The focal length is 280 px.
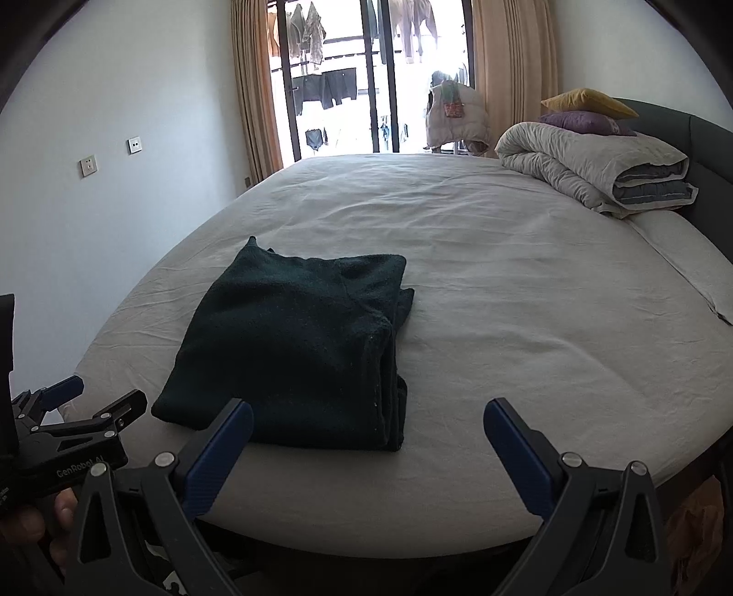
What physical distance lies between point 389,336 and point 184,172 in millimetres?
1901

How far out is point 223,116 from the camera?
1.603 meters

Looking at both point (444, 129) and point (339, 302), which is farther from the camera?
point (444, 129)

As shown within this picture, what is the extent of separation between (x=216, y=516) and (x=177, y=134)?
1998 mm

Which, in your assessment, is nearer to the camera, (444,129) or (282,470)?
(282,470)

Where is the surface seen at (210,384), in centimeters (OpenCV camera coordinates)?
(-14.2, 5.8, 22.2)

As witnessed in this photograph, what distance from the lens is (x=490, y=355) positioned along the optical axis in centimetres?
28.9

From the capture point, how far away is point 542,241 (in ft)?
1.698

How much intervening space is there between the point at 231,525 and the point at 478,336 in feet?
1.056

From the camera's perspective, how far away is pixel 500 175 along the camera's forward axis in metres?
1.037

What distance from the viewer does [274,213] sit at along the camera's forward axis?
0.714m

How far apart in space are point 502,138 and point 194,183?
195.9cm

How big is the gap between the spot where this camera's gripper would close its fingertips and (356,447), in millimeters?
101

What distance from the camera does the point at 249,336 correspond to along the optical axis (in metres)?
0.245

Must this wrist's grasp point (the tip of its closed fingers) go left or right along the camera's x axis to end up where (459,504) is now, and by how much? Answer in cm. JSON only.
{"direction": "right", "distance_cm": 6.9}

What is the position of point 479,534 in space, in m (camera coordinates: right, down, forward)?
(0.084, 0.162, 0.155)

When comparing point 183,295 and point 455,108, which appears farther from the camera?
point 455,108

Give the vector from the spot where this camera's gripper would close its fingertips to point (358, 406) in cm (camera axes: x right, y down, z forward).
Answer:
(-0.8, 3.0, 8.3)

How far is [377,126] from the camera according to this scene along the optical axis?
2222mm

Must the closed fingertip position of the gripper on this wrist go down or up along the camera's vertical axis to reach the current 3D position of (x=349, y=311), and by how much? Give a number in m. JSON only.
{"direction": "up", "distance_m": 0.045}

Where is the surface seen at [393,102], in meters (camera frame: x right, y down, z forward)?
(0.235, -2.008, 2.036)

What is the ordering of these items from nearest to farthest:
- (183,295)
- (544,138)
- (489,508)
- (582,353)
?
(489,508) < (582,353) < (183,295) < (544,138)

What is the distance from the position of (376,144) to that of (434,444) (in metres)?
2.779

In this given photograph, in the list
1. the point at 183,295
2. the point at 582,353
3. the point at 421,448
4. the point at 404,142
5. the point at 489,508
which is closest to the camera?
the point at 489,508

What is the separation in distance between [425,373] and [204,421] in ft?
0.707

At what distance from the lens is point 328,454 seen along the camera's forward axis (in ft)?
0.717

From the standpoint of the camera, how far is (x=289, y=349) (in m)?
0.242
